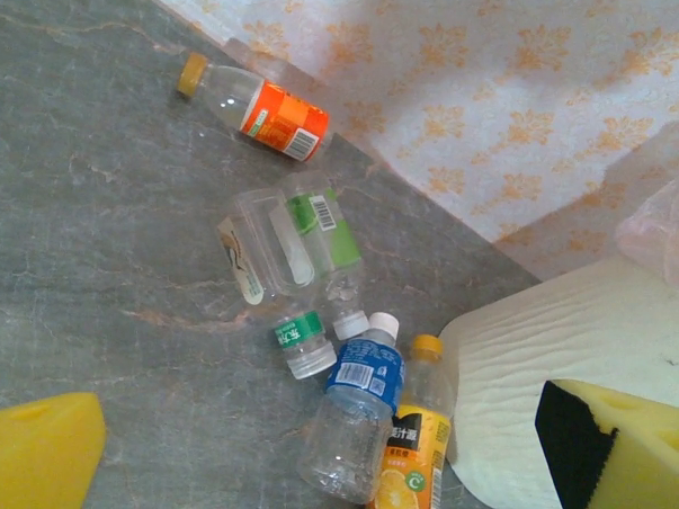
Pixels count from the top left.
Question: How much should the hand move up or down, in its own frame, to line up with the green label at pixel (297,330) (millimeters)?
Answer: down: 153 mm

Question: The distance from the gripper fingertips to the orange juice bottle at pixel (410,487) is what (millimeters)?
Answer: about 316 mm

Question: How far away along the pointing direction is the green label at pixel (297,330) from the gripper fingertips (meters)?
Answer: about 0.226 m

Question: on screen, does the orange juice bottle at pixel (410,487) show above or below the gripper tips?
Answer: below

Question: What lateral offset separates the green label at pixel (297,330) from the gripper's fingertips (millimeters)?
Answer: left: 17 mm

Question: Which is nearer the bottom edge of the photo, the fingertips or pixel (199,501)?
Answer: pixel (199,501)

